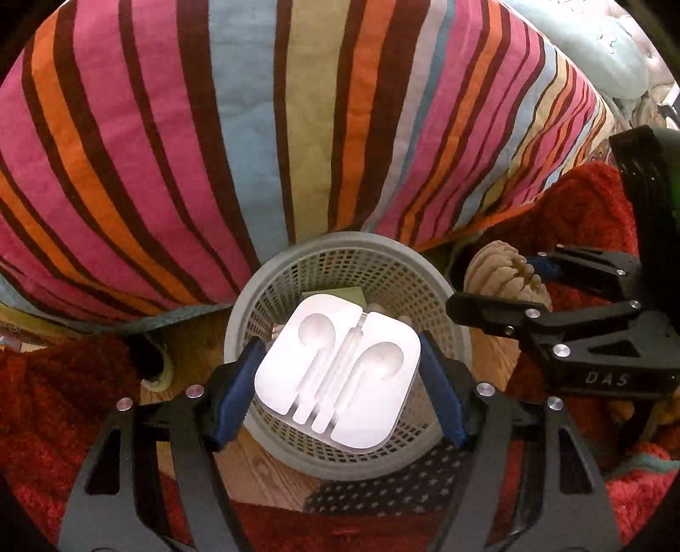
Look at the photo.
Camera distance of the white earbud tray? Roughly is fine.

92 millimetres

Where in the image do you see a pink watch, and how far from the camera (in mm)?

no pink watch in view

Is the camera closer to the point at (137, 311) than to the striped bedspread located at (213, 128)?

no

